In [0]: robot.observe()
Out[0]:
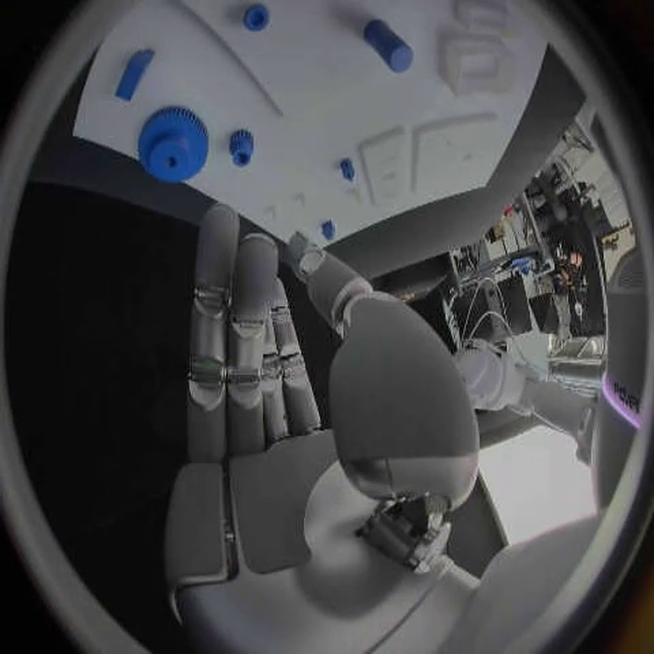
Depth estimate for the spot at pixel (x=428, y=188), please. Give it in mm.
229 mm.
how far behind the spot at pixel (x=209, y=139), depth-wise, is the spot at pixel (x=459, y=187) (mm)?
114 mm.
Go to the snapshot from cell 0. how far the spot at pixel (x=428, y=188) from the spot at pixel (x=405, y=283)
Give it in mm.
1144 mm.
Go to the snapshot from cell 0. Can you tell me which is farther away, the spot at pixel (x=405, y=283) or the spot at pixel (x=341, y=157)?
The spot at pixel (x=405, y=283).
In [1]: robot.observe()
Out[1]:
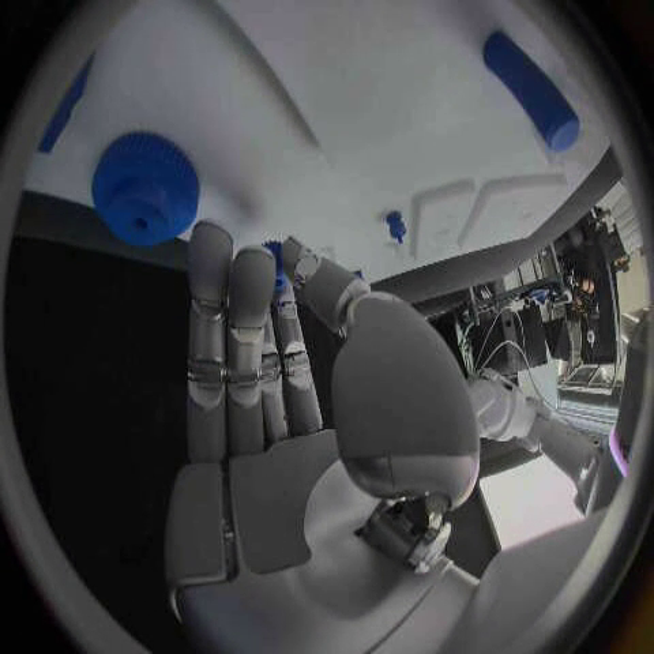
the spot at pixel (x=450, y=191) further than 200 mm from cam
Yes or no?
No.
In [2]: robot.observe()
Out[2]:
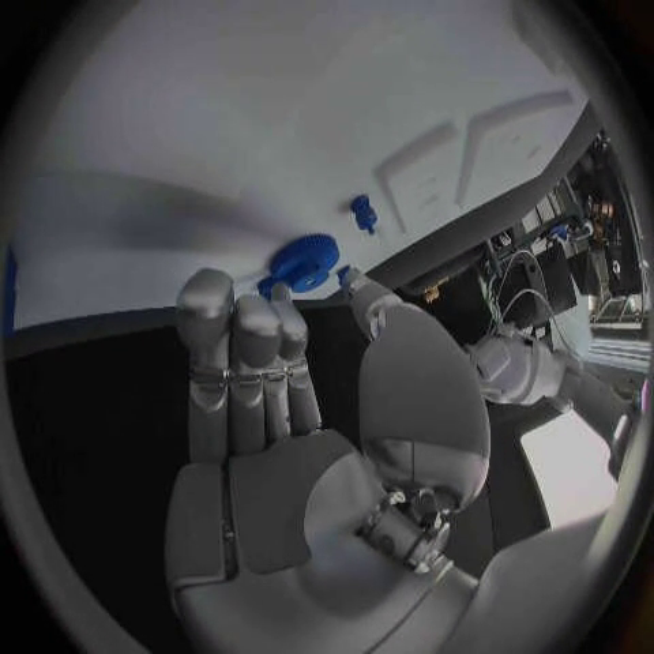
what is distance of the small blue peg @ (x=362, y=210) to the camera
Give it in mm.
106 mm.
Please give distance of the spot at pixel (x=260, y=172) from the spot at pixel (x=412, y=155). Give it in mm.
80 mm.
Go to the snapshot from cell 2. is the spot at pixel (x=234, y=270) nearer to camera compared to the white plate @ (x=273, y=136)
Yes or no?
No.
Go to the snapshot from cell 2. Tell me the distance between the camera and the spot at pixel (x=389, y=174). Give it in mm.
87 mm.
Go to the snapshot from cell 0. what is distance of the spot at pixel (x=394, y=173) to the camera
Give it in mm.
192 mm.
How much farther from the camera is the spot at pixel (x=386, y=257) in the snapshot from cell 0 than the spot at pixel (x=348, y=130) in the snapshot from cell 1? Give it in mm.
456 mm.
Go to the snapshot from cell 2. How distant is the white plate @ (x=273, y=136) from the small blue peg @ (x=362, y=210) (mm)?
69 mm.
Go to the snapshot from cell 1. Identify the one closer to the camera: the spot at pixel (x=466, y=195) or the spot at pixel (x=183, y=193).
The spot at pixel (x=183, y=193).
